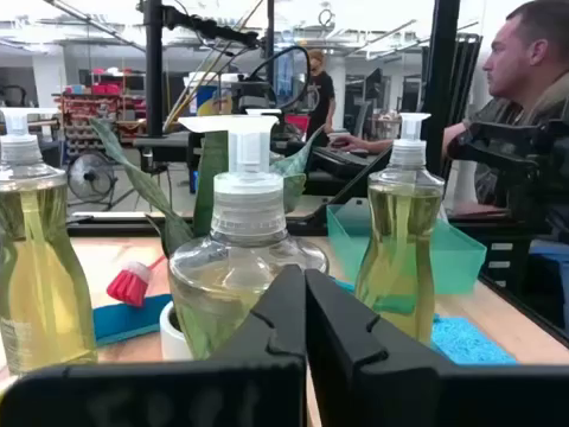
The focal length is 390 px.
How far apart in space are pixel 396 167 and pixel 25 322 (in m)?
0.335

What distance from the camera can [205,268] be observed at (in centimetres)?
15.4

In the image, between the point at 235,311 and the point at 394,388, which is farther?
the point at 235,311

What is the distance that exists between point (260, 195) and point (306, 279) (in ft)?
0.208

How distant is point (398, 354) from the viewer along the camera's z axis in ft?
0.201

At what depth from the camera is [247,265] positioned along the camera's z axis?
15.5 centimetres

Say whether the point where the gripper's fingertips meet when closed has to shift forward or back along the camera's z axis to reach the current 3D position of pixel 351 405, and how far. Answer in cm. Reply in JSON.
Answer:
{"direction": "back", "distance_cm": 4.5}

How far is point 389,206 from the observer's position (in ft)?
1.034

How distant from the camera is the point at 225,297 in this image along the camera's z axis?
14.6 cm

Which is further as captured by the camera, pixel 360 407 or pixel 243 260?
pixel 243 260

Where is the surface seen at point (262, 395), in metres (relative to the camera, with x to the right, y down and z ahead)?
(-0.002, 0.017, 0.036)

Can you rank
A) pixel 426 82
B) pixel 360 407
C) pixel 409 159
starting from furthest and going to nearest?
pixel 426 82
pixel 409 159
pixel 360 407

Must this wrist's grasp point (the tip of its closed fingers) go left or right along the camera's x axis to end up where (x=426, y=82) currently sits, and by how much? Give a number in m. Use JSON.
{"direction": "right", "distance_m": 0.250}

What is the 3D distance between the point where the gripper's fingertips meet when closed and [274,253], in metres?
0.050

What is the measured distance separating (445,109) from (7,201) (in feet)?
2.272

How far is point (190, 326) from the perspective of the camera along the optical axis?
155mm

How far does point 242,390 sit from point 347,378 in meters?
0.036

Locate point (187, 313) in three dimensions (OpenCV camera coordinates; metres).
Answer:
(-0.039, 0.041, 0.154)

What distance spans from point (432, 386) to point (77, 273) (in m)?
0.364

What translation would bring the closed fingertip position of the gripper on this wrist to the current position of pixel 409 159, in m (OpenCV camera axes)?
(0.094, -0.063, 0.203)

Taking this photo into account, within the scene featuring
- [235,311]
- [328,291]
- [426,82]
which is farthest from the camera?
[426,82]

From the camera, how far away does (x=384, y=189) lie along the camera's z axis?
1.036 ft

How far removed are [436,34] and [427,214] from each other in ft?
1.640

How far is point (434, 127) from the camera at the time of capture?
2.392 ft

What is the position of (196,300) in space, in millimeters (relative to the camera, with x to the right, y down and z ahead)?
(-35, 34, 150)

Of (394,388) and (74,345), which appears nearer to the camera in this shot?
(394,388)

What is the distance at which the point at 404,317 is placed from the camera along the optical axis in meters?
0.332
